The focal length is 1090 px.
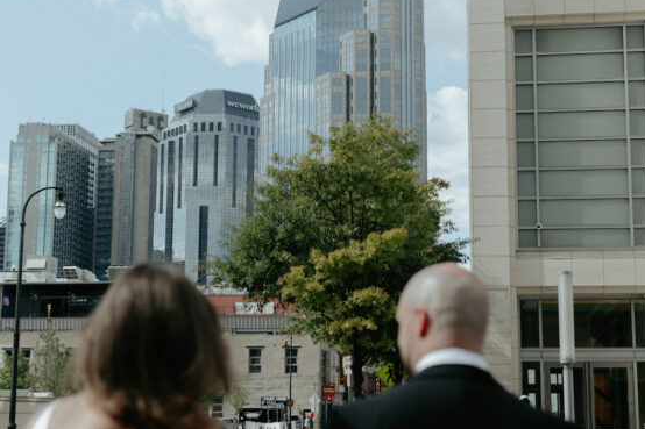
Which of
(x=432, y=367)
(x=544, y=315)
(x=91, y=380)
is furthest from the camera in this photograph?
(x=544, y=315)

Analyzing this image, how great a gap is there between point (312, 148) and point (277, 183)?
1443mm

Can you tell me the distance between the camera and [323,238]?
1204 inches

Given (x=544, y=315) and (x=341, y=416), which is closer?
(x=341, y=416)

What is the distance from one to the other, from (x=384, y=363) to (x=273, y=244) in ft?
23.0

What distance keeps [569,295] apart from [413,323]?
35.6 ft

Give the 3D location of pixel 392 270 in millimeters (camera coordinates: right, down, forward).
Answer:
(1948, 1545, 30167)

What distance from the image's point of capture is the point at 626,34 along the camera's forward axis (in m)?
29.2

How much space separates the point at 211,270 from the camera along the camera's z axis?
33.3m

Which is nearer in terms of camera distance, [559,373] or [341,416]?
[341,416]

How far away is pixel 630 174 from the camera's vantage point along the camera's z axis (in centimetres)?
2849

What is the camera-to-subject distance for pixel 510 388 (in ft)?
89.5

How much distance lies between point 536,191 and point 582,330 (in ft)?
12.6

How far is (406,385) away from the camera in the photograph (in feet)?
9.57

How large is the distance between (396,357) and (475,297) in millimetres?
32148

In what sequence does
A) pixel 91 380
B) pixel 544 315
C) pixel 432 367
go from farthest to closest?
1. pixel 544 315
2. pixel 432 367
3. pixel 91 380

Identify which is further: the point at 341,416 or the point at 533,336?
the point at 533,336

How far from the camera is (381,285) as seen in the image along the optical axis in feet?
99.1

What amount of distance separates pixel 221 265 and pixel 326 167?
14.5 ft

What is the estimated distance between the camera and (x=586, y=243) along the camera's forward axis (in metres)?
28.4

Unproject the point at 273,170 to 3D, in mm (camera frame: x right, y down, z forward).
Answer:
(-1422, -1273, 31487)

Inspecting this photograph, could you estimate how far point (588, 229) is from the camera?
93.3 ft

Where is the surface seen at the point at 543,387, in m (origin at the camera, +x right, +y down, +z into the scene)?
(5.72, 4.49, 28.23)
